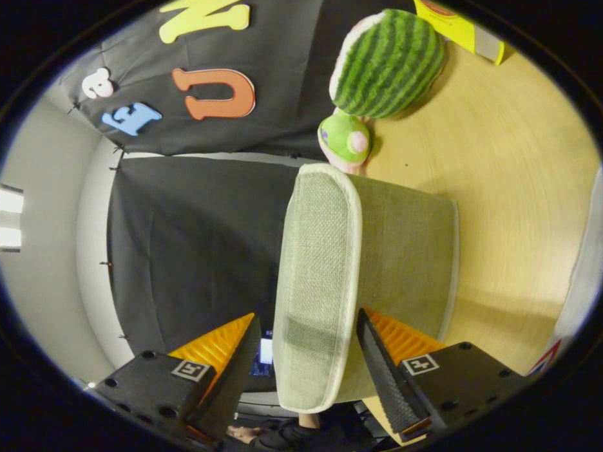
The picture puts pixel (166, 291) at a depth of 0.88 m.
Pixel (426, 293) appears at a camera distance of 0.15 m.
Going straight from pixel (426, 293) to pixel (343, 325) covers 0.10 m.
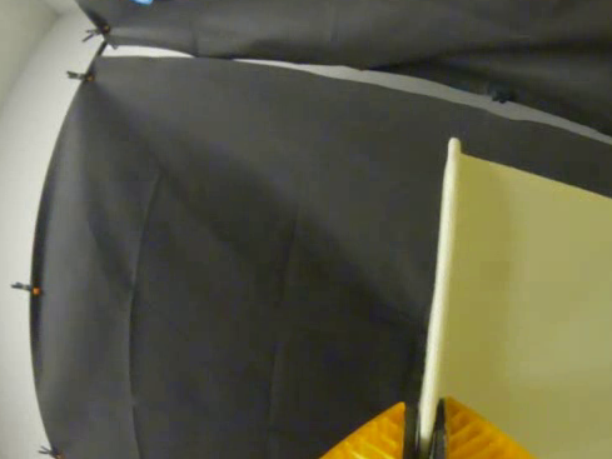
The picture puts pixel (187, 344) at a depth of 0.84 m.
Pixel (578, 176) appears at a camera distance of 0.71 m.
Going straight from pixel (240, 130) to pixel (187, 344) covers 0.56 m.
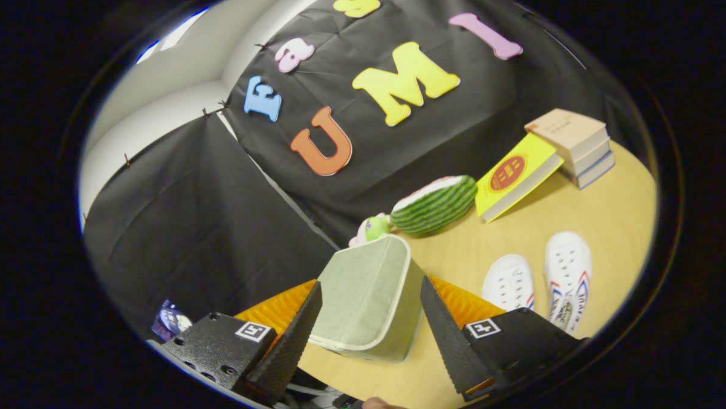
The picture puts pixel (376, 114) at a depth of 0.70 m.
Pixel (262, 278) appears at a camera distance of 0.87 m.
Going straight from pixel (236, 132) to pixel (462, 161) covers 1.36 m.
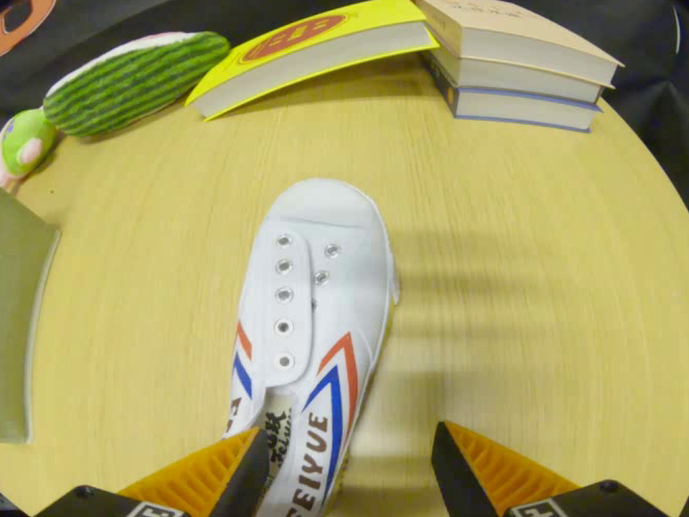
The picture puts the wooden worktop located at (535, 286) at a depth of 0.20 m.
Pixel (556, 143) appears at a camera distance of 0.28 m.
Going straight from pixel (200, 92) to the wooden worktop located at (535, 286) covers 0.40 m.
